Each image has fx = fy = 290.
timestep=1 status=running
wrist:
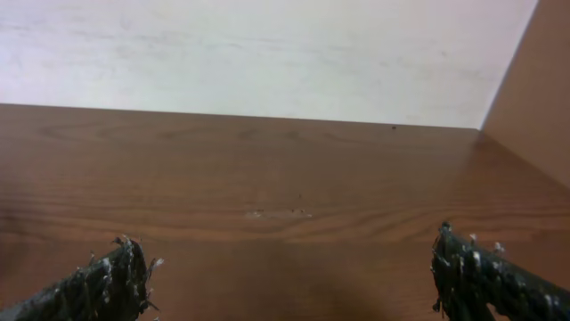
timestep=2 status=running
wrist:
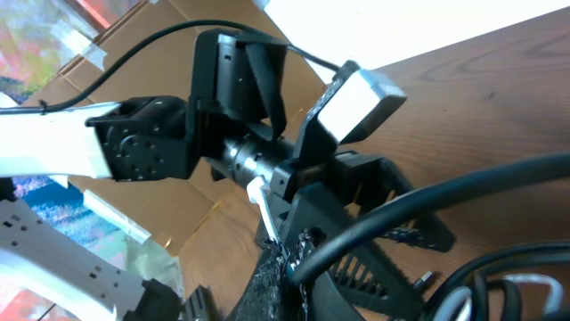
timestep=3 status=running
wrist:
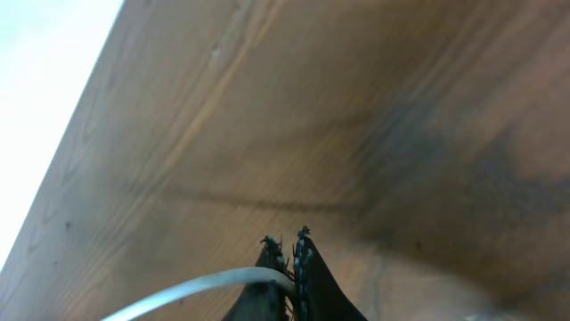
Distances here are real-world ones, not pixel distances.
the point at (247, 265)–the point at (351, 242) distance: 8.3 cm
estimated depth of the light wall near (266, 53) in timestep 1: 54.3 cm
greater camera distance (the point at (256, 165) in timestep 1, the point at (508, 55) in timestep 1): The point at (508, 55) in timestep 1
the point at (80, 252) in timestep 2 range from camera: 35.9 cm
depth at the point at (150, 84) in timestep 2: 86.9 cm
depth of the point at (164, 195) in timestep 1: 36.8 cm
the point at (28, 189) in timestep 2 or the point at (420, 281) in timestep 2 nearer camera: The point at (420, 281) in timestep 2
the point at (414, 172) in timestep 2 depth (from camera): 42.5 cm
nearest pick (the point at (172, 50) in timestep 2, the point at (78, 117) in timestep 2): The point at (78, 117) in timestep 2
